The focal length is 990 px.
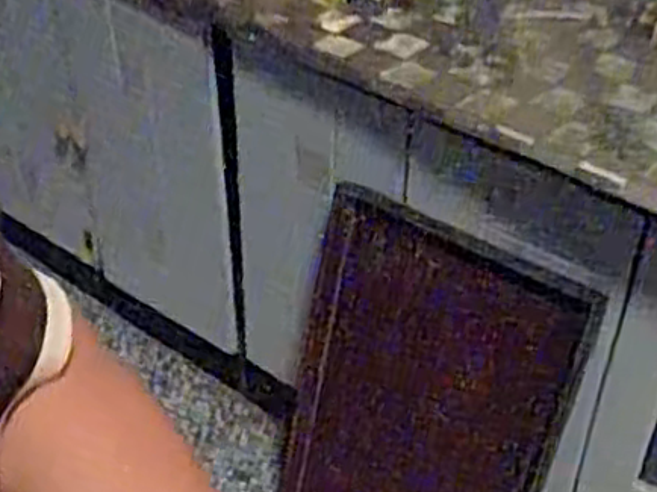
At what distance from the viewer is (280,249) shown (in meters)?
1.383

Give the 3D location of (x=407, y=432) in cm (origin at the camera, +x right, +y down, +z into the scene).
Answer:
(11.0, 25.6, 135.1)

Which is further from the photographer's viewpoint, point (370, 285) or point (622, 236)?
point (370, 285)

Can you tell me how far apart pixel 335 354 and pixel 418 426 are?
15.2 centimetres

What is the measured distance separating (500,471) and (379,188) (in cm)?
41.5

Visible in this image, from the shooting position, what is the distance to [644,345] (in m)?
1.108

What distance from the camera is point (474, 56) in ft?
3.947

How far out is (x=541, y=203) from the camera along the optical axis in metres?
1.087

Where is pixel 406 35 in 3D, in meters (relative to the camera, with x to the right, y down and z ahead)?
(0.092, -0.250, 1.225)

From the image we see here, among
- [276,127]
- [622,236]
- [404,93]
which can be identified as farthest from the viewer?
[276,127]

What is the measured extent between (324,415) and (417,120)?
1.551 feet

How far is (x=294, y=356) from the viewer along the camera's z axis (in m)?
1.423

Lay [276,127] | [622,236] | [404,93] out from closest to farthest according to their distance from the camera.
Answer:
[622,236], [404,93], [276,127]

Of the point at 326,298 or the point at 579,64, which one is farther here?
the point at 326,298

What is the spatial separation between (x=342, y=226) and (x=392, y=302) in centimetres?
11.8

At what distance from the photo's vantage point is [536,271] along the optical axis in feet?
3.775

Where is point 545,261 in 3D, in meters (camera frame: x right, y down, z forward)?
(0.243, 0.018, 1.128)

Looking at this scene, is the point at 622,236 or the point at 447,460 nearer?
the point at 622,236

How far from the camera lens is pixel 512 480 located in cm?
130.6

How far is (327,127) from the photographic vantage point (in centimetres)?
125.1

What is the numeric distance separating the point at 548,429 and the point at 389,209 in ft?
1.148

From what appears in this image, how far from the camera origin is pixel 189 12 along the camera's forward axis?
1.352 m

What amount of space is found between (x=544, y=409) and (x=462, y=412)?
0.107 m
